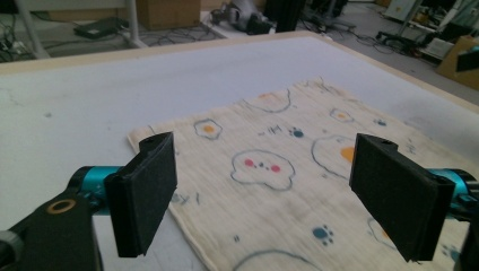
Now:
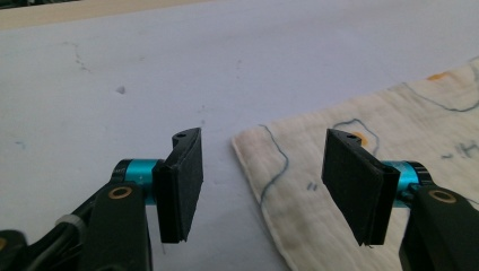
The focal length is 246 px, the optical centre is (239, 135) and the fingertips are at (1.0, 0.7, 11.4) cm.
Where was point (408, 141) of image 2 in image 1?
[240, 128]
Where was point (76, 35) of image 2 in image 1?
[10, 84]
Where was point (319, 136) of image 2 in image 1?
[184, 129]
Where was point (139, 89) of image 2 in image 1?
[62, 114]
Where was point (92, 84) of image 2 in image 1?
[23, 112]
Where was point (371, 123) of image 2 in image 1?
[219, 121]
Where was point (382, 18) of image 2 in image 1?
[237, 65]
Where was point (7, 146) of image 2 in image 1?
out of view
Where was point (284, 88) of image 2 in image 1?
[165, 105]
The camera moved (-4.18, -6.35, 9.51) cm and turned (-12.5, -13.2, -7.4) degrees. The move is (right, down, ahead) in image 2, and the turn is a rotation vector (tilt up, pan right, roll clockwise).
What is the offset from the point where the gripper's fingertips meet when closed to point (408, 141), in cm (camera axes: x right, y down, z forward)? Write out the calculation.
In image 1: (240, 128)
Lens distortion: small
Without the rotation = (240, 128) rotated by (12.5, 13.2, 7.4) degrees = (303, 76)
Shift in x = 303 − 408 = -105 px
Pixels from centre = 303 − 239 = 64 px
Depth = (focal length × move right − pixels from centre × move ahead) ÷ shift = (246 × (-4.18) − 64 × 9.51) ÷ (-105) = (-1028.28 − 608.64) ÷ (-105) = -1636.92 ÷ (-105) = 15.6 cm
Right of the camera = (x − centre x) × depth ÷ focal length = (408 − 239) × 15.6 ÷ 246 = 10.7 cm
Down from the camera = (y − centre y) × depth ÷ focal length = (141 − 135) × 15.6 ÷ 246 = 0.4 cm
From the fingertips = (right, down, depth) − fingertips = (10.7, 0.4, 15.6) − (1.0, 0.7, 11.4) = (9.7, -0.3, 4.2) cm
Between the fingers? no
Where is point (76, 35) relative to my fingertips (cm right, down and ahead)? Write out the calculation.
In image 1: (10, 84)
Lens distortion: small
Without the rotation = (10, 84) rotated by (12.5, 13.2, 7.4) degrees = (96, 14)
Shift in y = 14 − 35 = -21 px
Pixels from centre = 14 − 135 = -121 px
Depth = (focal length × move down − pixels from centre × move ahead) ÷ shift = (246 × (-6.35) − (-121) × 9.51) ÷ (-21) = (-1562.1 − (-1150.71)) ÷ (-21) = -411.39 ÷ (-21) = 19.6 cm
Right of the camera ≈ -13.2 cm
Down from the camera ≈ -8.0 cm
From the fingertips = (right, down, depth) − fingertips = (-13.2, -8.0, 19.6) − (1.0, 0.7, 11.4) = (-14.2, -8.7, 8.2) cm
Between the fingers? no
